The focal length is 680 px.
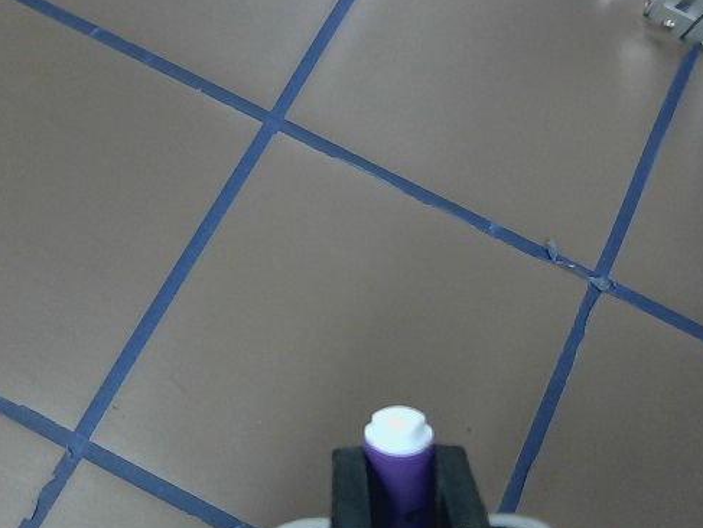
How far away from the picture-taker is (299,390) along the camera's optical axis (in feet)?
1.336

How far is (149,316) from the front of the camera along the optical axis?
410 millimetres

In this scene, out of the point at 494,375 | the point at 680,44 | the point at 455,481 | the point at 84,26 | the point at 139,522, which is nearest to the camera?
the point at 455,481

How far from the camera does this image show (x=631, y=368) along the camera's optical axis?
42.5 centimetres

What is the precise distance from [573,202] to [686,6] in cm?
16.6

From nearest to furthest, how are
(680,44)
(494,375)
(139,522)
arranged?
(139,522) → (494,375) → (680,44)

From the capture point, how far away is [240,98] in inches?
17.53

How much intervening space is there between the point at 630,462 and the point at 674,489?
0.103 ft

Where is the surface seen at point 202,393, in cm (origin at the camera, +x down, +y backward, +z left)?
(7.6, -40.2, 8.8)

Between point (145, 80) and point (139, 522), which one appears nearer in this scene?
point (139, 522)

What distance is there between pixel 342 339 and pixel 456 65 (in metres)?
0.205

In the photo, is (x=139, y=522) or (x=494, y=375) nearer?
(x=139, y=522)

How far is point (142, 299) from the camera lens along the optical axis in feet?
1.350

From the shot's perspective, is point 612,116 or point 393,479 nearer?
point 393,479

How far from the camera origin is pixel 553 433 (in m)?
0.413

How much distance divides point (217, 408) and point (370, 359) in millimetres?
95

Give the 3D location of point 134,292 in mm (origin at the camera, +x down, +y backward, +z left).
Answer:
(17, -412, 132)

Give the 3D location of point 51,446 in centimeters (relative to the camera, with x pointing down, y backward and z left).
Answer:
(10.4, -38.9, 17.2)

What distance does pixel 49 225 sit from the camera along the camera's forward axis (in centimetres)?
41.6

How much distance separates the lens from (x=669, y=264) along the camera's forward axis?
1.451 feet

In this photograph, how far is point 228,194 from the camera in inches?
16.93

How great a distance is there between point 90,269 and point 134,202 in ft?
0.161

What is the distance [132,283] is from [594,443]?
29.8 cm
